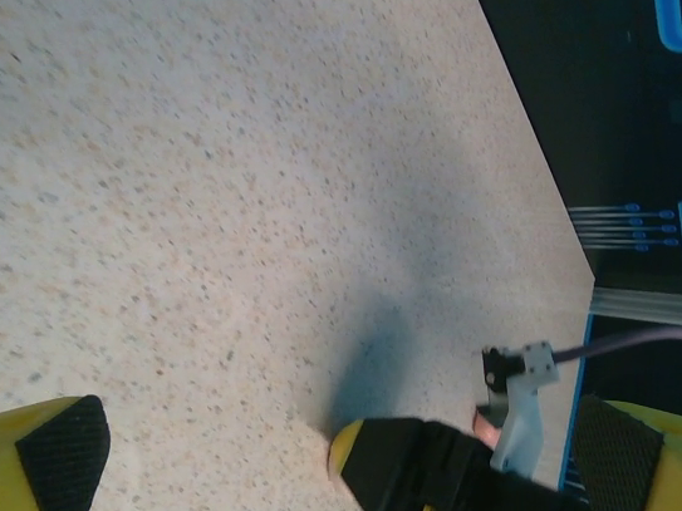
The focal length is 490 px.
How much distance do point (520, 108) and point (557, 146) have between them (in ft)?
0.295

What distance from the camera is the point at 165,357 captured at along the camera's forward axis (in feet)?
0.762

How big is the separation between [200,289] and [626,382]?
849 mm

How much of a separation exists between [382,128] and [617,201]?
480 mm

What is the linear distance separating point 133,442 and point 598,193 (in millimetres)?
668

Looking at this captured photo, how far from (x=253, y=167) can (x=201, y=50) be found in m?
0.064

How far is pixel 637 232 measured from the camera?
73.0 centimetres

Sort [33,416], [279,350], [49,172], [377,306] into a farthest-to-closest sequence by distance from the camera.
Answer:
1. [377,306]
2. [279,350]
3. [49,172]
4. [33,416]

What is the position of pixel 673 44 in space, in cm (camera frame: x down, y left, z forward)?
(-19.8, -31.3, 45.5)

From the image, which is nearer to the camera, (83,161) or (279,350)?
(83,161)

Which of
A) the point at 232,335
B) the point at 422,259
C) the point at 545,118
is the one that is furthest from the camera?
the point at 545,118

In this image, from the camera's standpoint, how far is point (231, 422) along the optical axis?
266 millimetres

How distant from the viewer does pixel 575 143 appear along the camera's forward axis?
61.0cm

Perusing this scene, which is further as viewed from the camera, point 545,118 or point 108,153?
point 545,118

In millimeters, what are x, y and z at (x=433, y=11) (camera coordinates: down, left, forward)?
(-207, -79, 409)

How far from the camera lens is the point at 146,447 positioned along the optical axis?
0.227 meters

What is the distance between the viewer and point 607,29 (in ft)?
1.519

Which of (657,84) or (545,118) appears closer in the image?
(657,84)

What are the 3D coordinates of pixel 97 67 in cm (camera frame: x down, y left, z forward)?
(-7.9, 10.2, 20.0)

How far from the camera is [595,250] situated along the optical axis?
2.651ft

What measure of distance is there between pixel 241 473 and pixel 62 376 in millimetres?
120

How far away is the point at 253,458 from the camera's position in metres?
0.278

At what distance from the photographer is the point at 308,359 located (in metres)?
0.310
